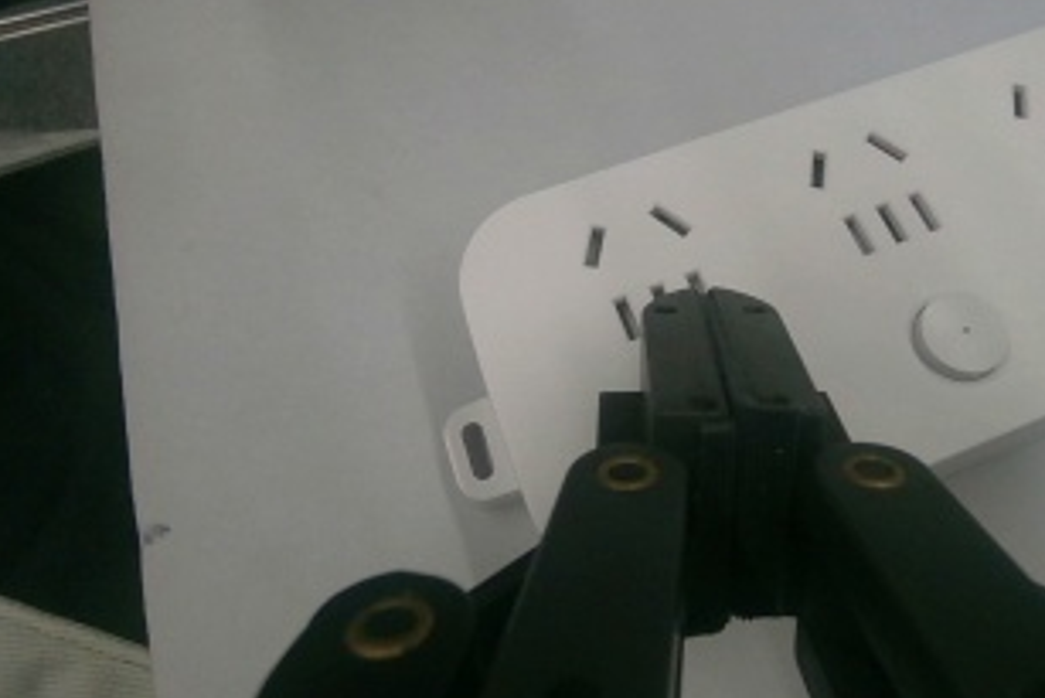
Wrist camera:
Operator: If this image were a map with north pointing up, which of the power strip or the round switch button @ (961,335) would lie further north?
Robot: the power strip
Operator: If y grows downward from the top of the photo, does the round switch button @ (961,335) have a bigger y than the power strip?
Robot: yes
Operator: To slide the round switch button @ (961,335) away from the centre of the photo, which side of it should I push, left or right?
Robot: left
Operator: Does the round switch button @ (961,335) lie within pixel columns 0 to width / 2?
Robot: no
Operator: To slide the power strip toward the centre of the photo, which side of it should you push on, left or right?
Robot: right
